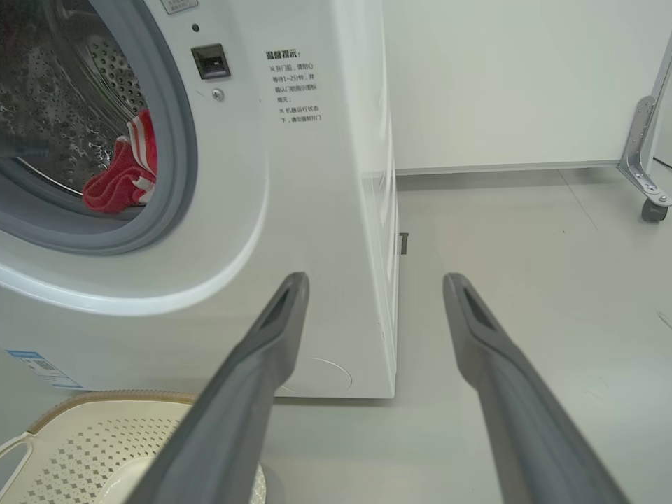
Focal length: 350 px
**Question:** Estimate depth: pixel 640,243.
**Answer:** 25.3 in

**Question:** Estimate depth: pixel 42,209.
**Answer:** 15.5 in

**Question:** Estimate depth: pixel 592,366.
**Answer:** 18.3 in

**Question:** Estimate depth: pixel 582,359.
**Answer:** 18.8 in

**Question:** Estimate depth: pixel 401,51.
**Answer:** 28.8 in

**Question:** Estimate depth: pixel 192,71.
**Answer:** 10.0 in

